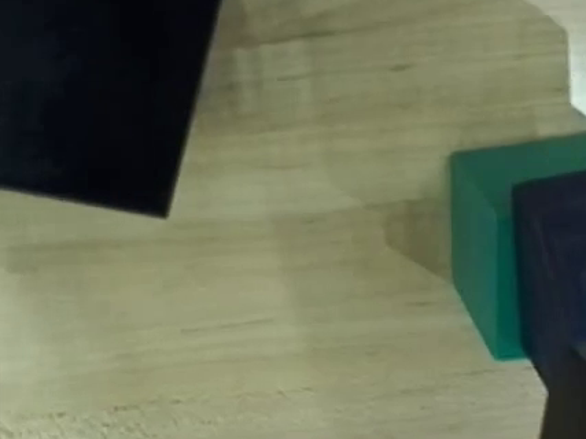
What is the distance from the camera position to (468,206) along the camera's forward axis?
0.30m

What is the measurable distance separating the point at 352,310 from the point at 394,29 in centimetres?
8.9

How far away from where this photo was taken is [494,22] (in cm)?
29.8

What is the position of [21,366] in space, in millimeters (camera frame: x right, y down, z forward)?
(-88, 48, 319)

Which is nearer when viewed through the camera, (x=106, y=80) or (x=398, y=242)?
(x=106, y=80)

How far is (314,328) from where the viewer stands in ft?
1.08

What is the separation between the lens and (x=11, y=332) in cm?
31.4

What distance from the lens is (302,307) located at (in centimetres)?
32.5

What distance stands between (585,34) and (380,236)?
0.08m

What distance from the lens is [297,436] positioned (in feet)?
1.13

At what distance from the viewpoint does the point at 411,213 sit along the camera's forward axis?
1.043ft

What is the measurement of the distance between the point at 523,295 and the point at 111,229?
11.8 centimetres

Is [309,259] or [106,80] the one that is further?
[309,259]

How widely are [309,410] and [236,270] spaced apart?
0.06 meters

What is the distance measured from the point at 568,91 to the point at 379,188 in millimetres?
58

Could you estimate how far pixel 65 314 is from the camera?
1.029ft

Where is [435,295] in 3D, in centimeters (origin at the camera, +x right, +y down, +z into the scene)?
(4.3, 2.4, 33.1)

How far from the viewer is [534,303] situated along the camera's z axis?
0.858 feet

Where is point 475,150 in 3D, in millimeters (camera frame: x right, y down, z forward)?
(52, -20, 312)

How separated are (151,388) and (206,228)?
0.198ft
